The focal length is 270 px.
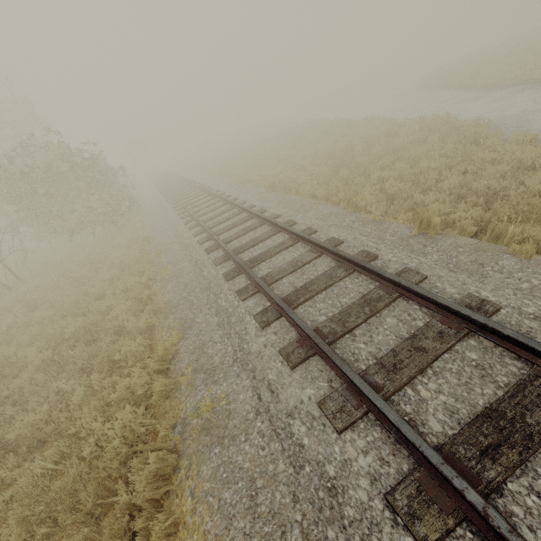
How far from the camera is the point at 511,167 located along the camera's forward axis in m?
6.86

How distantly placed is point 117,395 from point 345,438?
3794 millimetres

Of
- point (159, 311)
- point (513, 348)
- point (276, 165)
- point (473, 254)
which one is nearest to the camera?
point (513, 348)

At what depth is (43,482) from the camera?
3.98 m

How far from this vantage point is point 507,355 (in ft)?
9.33

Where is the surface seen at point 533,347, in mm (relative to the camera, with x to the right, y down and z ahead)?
(2534, 744, 2604)

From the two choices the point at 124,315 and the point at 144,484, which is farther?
the point at 124,315

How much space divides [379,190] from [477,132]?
4021mm

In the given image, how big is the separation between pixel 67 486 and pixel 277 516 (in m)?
3.03

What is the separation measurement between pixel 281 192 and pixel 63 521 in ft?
34.5

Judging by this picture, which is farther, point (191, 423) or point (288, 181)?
point (288, 181)

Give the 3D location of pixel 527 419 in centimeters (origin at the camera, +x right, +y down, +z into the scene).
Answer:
(220, 128, 231)

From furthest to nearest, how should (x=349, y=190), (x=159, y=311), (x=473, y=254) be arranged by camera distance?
(x=349, y=190), (x=159, y=311), (x=473, y=254)

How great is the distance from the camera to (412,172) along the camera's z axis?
27.4 feet

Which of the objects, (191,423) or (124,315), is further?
(124,315)

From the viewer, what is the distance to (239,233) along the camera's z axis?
26.5 ft

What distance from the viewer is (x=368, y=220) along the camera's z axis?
6.57 meters

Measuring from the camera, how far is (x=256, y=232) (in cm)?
785

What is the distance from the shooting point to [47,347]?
22.4 ft

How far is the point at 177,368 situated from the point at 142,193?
989 inches
